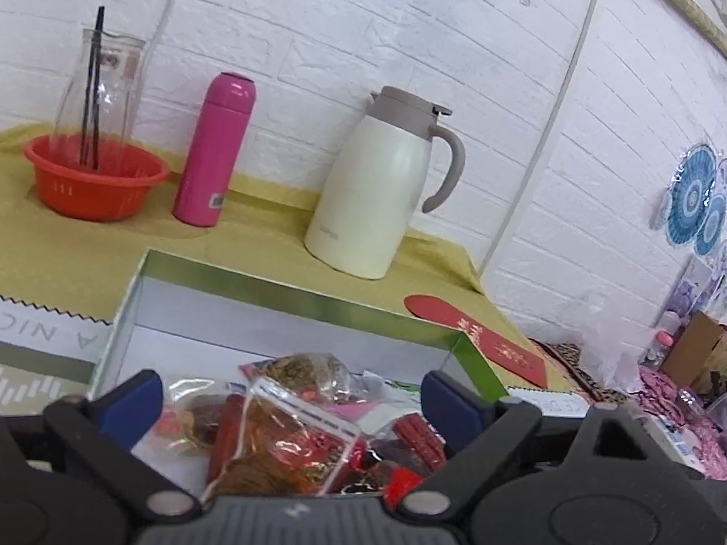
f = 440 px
Question: Physically speaking, which is wider, the pink bottle or the cream thermos jug?
Answer: The cream thermos jug.

Question: right or left: where does the cream thermos jug have to go to get to the orange basket at (96,180)?
Answer: Left.

Question: Please say whether the cream thermos jug appears left or right of the pink bottle in the photo.
Answer: Right.

